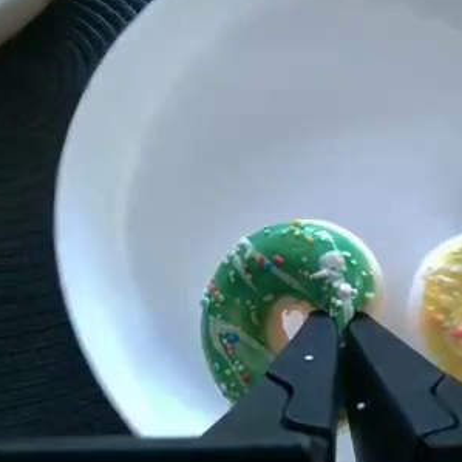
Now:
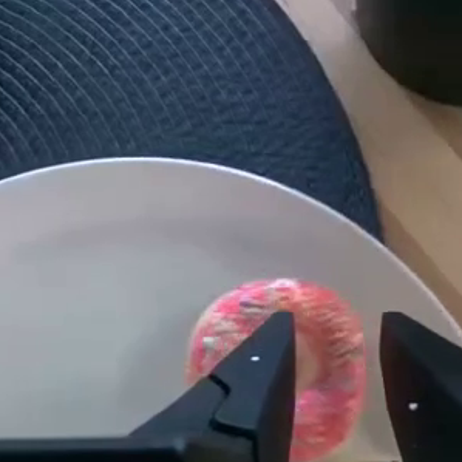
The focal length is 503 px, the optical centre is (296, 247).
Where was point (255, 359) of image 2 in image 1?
on the gripper
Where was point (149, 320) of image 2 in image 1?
[346, 57]
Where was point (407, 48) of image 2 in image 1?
out of view
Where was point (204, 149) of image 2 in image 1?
out of view
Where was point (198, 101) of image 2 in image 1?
out of view
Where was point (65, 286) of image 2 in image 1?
[274, 41]
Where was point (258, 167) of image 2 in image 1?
out of view
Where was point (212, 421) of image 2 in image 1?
on the gripper
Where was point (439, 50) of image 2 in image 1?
out of view
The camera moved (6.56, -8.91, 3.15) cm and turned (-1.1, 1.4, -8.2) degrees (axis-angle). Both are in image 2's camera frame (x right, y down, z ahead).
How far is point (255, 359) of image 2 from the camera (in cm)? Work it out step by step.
In image 1: it moves with the camera, so can't triangulate
Depth ≈ 8.1 cm
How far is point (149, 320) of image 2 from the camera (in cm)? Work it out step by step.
In image 1: (346, 57)
Lens distortion: small
Corrected for the turn = (346, 57) rotated by (1.1, -1.4, 8.2) degrees = (361, 55)
Shift in y = 55 - 320 = -265 px
Pixels from centre = 55 - 247 = -192 px
Depth = (focal length · move down - pixels from centre · move ahead) / shift = (503 · (-8.91) - (-192) · 3.15) / (-265) = (-4481.73 - (-604.8)) / (-265) = -3876.93 / (-265) = 14.6 cm
